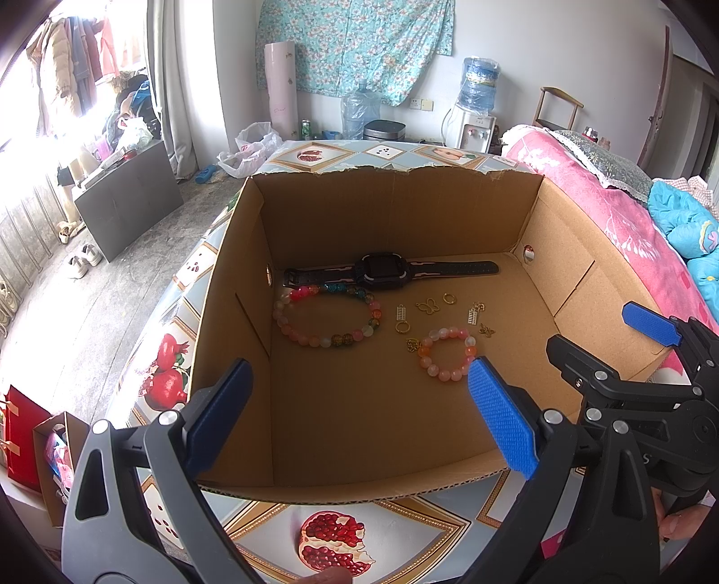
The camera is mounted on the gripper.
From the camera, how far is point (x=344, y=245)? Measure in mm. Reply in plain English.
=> The distance between the lens and point (x=344, y=245) is 266mm.
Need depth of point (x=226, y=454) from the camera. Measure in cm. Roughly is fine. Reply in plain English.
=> Along the camera's viewing axis, point (x=226, y=454) is 10cm out.
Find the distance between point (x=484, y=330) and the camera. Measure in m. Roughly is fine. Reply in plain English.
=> Point (x=484, y=330) is at a depth of 0.24m.
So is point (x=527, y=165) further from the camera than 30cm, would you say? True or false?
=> true
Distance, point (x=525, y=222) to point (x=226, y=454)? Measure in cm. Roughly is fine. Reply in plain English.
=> Measured point to point, point (x=525, y=222) and point (x=226, y=454) are 34cm apart.
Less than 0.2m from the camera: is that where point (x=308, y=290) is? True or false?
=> false
